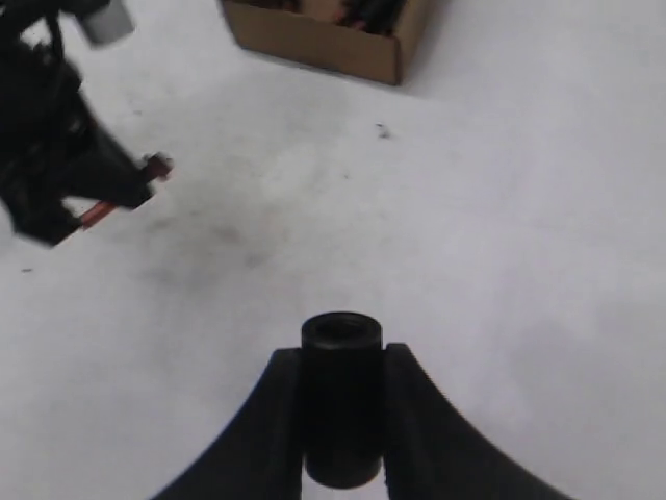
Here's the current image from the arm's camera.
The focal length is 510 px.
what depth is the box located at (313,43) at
15.2 inches.

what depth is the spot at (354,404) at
4.0 inches.

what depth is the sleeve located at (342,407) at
4.0 inches.

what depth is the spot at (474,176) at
14.1 inches.

